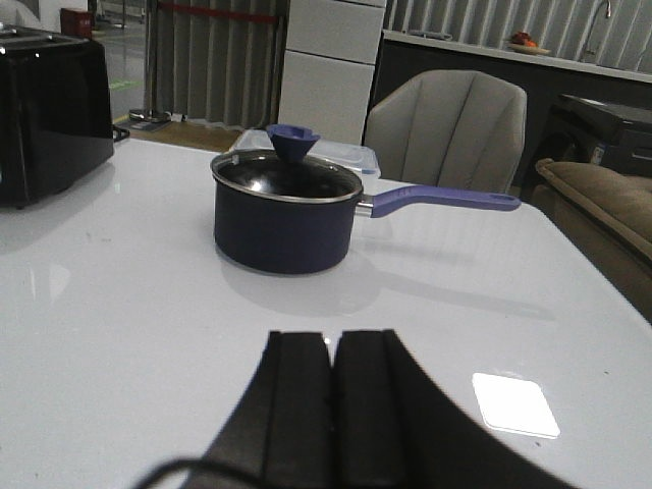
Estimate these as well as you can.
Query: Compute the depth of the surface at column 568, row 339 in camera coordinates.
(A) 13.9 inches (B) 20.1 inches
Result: (B) 20.1 inches
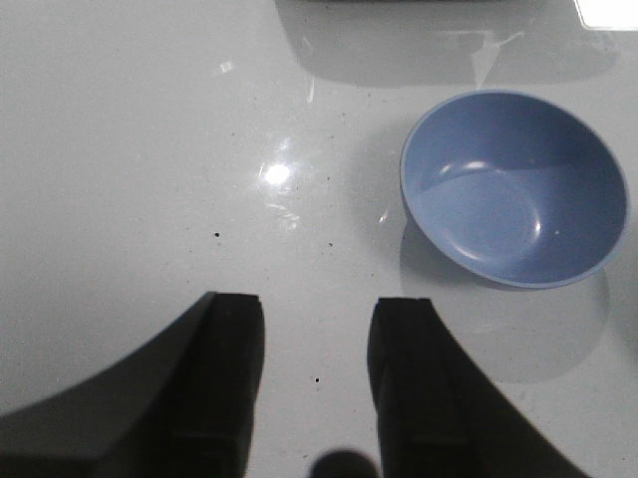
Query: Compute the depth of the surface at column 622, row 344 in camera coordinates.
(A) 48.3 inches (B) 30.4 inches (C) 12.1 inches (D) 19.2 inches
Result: (C) 12.1 inches
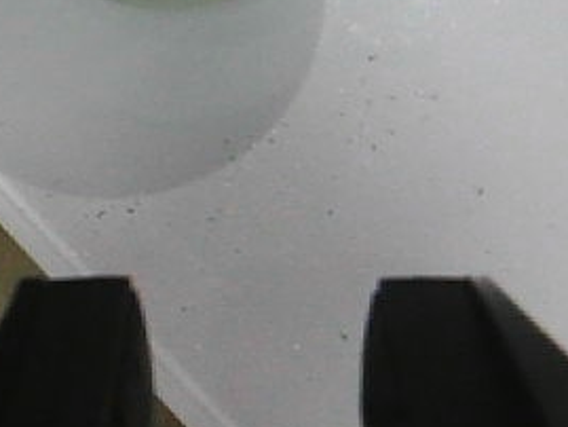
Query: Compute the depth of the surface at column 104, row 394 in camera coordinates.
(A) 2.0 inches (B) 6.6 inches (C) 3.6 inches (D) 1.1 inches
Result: (C) 3.6 inches
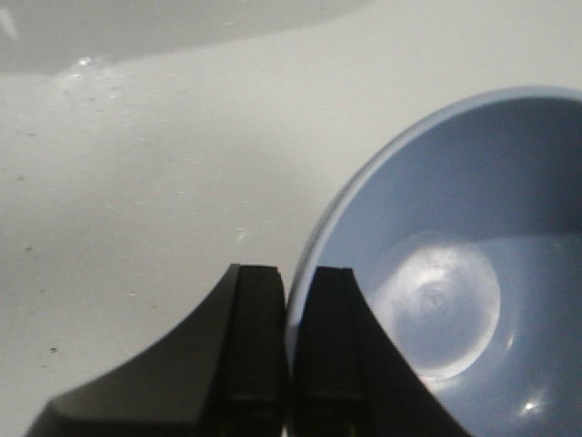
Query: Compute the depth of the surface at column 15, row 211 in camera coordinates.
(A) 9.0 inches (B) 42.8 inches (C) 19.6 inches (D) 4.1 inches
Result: (A) 9.0 inches
